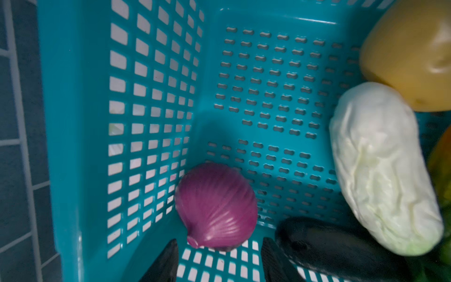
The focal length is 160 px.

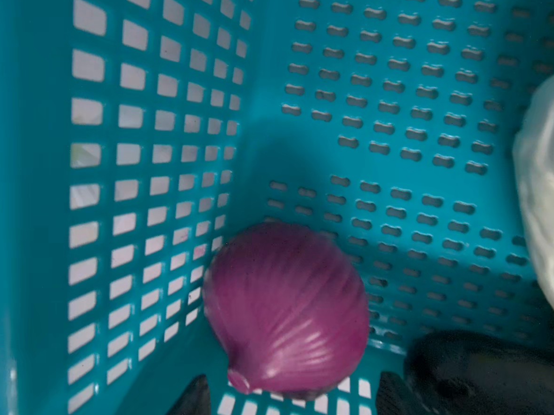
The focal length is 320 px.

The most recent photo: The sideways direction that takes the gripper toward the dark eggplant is right.
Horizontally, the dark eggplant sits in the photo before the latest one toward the right.
